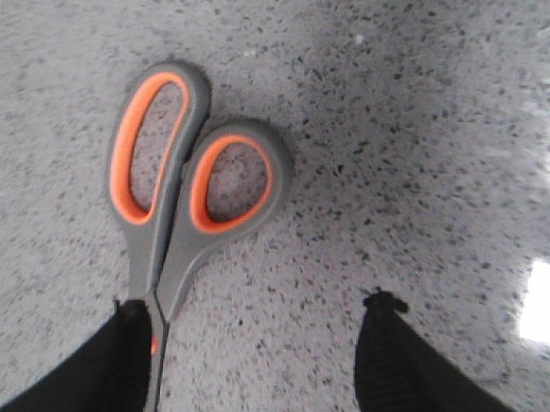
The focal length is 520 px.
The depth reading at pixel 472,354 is 18.8 cm.
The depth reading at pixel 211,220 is 21.3 cm.
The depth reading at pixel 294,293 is 20.9 cm.
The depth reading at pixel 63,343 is 25.9 cm.
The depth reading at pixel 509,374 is 18.5 cm.
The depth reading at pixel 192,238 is 21.1 cm.
